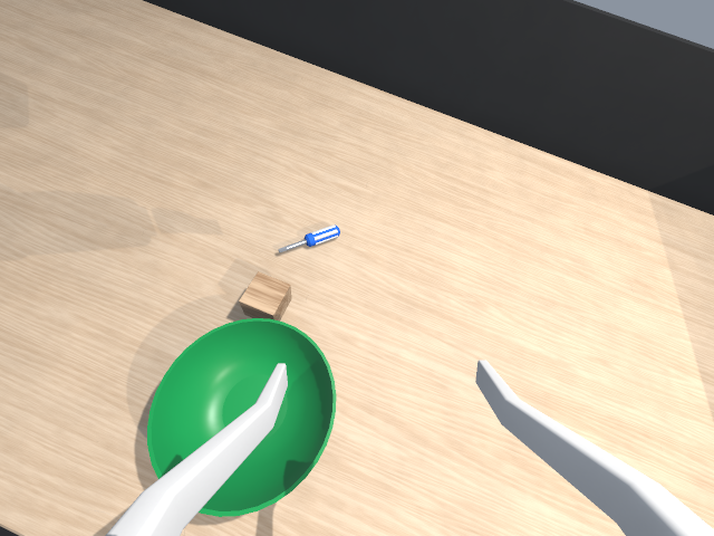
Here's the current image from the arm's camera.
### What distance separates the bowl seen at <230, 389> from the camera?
about 293 millimeters

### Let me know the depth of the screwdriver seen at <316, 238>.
about 388 millimeters

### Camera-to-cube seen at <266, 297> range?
about 311 millimeters

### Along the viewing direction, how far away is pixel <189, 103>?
about 512 millimeters

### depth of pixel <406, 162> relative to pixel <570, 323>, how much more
about 120 millimeters

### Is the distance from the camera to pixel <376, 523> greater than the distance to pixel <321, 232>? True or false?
false

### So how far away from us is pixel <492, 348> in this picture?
about 367 millimeters

